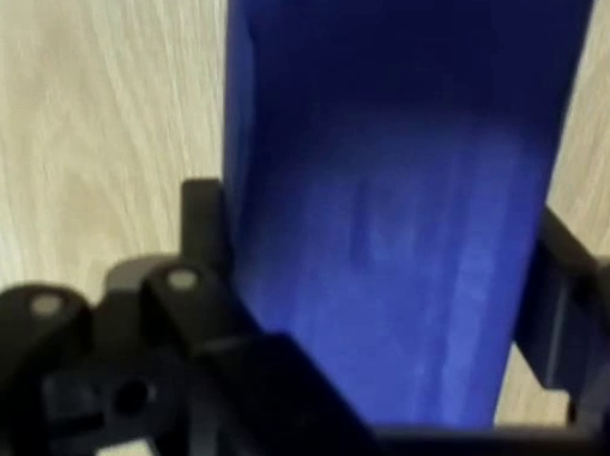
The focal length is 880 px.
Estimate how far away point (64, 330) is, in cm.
11.1
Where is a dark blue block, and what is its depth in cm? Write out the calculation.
Location: (424, 5)
Opposite edges: (227, 92), (565, 106)
Size in the image = √((565 − 227)² + (106 − 92)²) = 338 px
Actual size ≈ 4.9 cm
Distance from the camera = focal length × actual size ÷ size in the image = 880 × 4.9 ÷ 338 = 12.8 cm
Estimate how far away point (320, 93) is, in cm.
13.0
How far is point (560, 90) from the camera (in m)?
0.127
